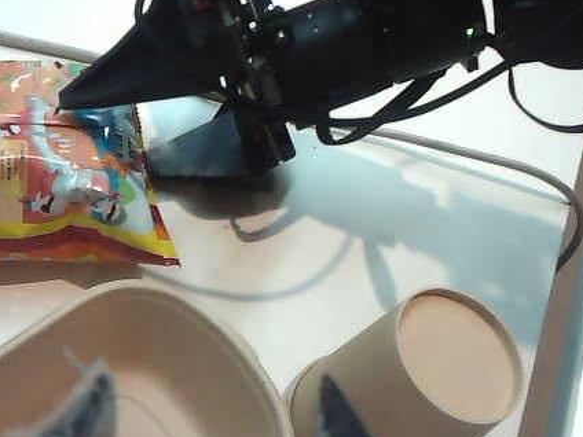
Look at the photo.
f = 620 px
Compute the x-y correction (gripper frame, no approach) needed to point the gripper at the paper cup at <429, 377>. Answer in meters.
Go 0.065m right and 0.104m down.
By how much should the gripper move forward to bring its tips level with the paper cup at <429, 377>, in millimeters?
I'd say 95mm.
